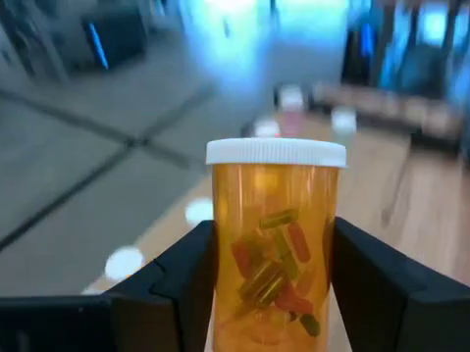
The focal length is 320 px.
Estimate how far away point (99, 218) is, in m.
1.647
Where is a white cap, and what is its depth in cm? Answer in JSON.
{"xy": [232, 151], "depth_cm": 8.8}
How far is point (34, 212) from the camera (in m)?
1.715
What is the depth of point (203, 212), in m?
0.257
